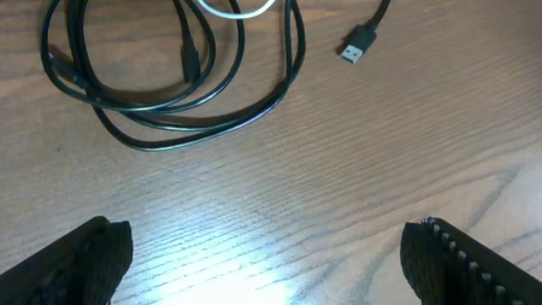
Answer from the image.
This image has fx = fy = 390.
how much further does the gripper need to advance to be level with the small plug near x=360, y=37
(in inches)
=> 9.0
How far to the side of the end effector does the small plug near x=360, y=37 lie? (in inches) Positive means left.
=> -2.8
